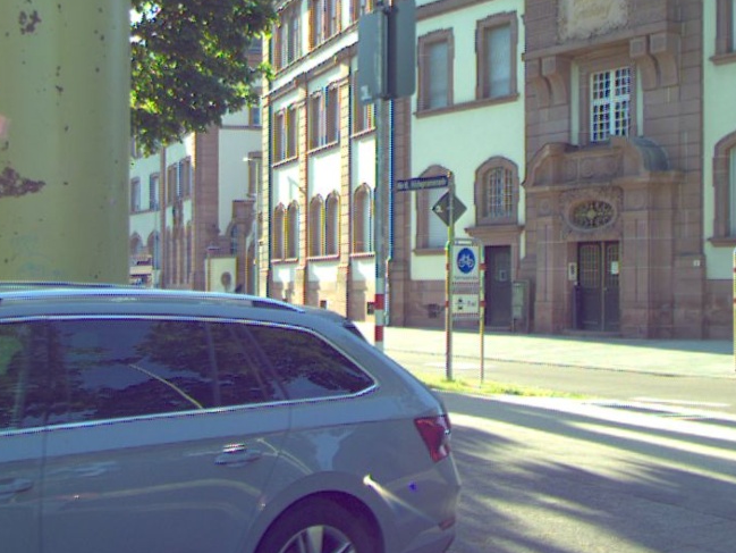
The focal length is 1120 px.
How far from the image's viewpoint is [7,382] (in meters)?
3.86

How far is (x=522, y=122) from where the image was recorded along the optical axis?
3367 centimetres

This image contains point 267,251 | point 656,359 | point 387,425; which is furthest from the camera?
point 267,251

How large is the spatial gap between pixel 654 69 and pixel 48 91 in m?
23.8

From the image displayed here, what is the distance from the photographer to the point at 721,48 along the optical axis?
29.1 meters

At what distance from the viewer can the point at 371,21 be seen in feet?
24.4

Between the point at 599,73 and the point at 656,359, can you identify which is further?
the point at 599,73

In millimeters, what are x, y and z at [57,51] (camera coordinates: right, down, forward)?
(-2558, -1776, 8893)

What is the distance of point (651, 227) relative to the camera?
30.1 m

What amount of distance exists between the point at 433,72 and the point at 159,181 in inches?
1731

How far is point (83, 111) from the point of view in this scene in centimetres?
903

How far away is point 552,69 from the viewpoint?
107ft

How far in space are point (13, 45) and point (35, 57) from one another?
0.75 ft

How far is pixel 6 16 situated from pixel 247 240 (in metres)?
54.3

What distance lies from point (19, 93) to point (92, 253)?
4.61 ft

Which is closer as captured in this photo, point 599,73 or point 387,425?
point 387,425

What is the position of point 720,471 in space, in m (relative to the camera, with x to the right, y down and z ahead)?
(2.70, 1.47, 9.32)

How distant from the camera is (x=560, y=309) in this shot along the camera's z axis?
32.1m

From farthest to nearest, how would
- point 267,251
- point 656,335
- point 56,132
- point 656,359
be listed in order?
point 267,251 > point 656,335 > point 656,359 > point 56,132

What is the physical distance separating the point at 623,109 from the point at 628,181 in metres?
2.19

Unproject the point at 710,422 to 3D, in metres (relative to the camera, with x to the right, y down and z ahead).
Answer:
(3.42, 1.44, 12.14)

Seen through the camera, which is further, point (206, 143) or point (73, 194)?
point (206, 143)

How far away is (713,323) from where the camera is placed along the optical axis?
29.3m
